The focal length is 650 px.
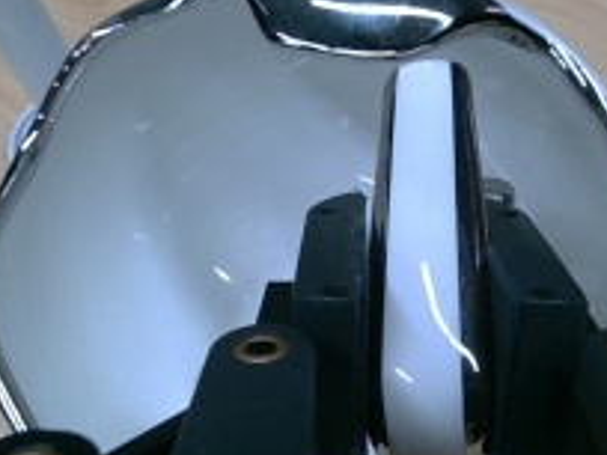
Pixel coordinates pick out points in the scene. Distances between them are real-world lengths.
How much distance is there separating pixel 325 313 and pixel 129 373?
0.094 meters

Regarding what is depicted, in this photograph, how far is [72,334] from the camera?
0.487 feet

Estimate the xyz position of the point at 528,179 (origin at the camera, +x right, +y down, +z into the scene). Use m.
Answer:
(0.042, -0.009, 0.118)

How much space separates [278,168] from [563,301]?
0.109 metres

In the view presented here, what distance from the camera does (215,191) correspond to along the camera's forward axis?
17.4 cm

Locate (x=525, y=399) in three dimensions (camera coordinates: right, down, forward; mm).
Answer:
(27, 21, 76)

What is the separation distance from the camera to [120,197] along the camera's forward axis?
165 mm

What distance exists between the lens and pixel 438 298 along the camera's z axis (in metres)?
0.084

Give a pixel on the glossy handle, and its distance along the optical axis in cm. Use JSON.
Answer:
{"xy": [424, 304], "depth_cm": 8.4}

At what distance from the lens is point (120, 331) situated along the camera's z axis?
0.530 feet

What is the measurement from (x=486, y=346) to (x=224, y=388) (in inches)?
1.36

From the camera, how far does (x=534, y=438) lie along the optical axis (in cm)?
7.7

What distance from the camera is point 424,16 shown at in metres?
0.110

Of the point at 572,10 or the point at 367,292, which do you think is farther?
the point at 572,10

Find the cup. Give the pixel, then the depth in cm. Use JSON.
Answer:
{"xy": [182, 168], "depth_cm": 17.0}

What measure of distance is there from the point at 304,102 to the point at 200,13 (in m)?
0.036

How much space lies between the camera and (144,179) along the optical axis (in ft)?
0.549

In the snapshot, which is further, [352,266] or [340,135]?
[340,135]

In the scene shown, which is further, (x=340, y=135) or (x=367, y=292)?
(x=340, y=135)
